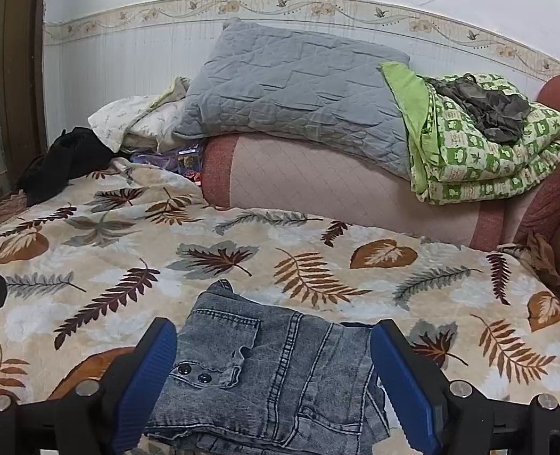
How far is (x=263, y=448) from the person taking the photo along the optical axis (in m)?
0.262

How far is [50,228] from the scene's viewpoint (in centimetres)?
55.4

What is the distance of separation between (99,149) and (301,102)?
1.907 ft

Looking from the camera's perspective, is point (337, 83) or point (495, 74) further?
point (495, 74)

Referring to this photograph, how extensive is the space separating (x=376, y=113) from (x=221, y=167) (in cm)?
40.1

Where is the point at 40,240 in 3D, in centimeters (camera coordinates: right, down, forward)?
(-47.4, 2.3, 52.0)

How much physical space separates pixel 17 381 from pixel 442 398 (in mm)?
443

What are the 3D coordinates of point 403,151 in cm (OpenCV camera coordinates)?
(27.7, -17.0, 68.1)

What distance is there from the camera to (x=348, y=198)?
76.0 centimetres

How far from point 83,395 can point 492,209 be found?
0.884m

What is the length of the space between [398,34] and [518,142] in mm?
489

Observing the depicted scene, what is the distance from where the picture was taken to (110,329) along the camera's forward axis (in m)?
0.398

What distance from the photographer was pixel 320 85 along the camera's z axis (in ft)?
2.386

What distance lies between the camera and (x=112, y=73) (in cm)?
104.2

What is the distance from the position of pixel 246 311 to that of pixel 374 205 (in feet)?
1.529

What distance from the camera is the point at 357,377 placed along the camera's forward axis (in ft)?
1.029

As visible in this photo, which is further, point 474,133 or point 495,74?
point 495,74

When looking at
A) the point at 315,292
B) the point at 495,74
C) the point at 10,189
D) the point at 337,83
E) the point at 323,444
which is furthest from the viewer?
the point at 10,189

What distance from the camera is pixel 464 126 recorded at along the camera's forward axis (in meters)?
0.605

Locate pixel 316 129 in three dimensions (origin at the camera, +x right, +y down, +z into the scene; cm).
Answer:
(8.5, -22.6, 72.4)

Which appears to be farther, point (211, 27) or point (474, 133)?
point (211, 27)

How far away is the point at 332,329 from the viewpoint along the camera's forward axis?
38.3 centimetres

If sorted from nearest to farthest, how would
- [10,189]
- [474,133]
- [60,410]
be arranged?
[60,410] < [474,133] < [10,189]
